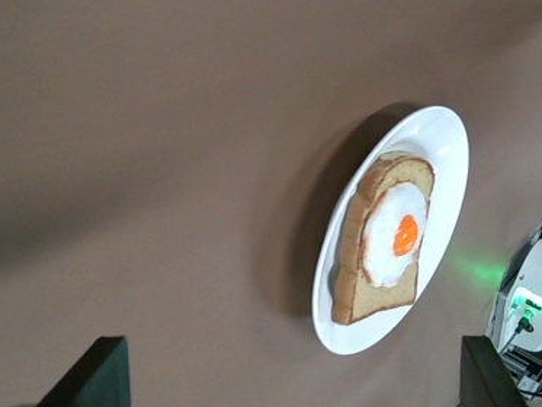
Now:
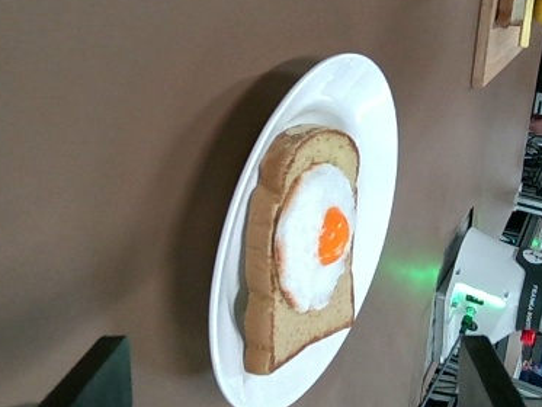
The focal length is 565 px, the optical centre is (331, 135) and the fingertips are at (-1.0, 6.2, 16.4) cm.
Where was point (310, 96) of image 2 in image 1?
[403, 133]
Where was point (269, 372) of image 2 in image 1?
[347, 324]
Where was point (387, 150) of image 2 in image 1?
[458, 175]
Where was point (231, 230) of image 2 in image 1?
[337, 221]
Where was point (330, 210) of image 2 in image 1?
[405, 216]
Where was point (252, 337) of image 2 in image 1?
[339, 298]
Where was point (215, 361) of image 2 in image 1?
[314, 308]
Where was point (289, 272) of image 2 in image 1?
[370, 257]
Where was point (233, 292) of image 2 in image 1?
[330, 265]
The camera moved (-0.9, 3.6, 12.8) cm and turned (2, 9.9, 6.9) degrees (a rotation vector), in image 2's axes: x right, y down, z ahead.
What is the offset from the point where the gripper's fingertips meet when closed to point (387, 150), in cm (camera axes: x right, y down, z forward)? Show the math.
Same point in image 1: (458, 175)
Lens distortion: small
With the camera's turn undone = (458, 175) rotated by (-2, -9.9, -6.9) degrees = (364, 184)
Shift in y = 184 − 150 = 34 px
Pixels from centre = 184 − 135 = 49 px
Depth = (focal length × move down − pixels from centre × move ahead) / shift = (565 × 3.6 − 49 × 12.8) / 34 = (2034 − 627.2) / 34 = 1406.8 / 34 = 41.4 cm
Right of the camera = (x − centre x) × depth / focal length = (387 − 331) × 41.4 / 565 = 4.1 cm
Down from the camera = (y − centre y) × depth / focal length = (150 − 135) × 41.4 / 565 = 1.1 cm
From the fingertips = (right, down, depth) − fingertips = (4.1, 1.1, 41.4) − (-1.0, 6.2, 16.4) = (5.1, -5.1, 25.0) cm
If I closed now, would that point be between the fingertips? no
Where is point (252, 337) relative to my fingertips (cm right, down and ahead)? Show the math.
Same point in image 1: (339, 298)
Lens distortion: small, but the parallax is too slight for a reliable depth
Estimated depth ≈ 30.8 cm
Right of the camera = (x − centre x) × depth / focal length = (252 − 331) × 30.8 / 565 = -4.3 cm
Down from the camera = (y − centre y) × depth / focal length = (337 − 135) × 30.8 / 565 = 11.0 cm
From the fingertips = (right, down, depth) − fingertips = (-4.3, 11.0, 30.8) − (-1.0, 6.2, 16.4) = (-3.3, 4.8, 14.4) cm
If I closed now, would that point be between the fingertips? no
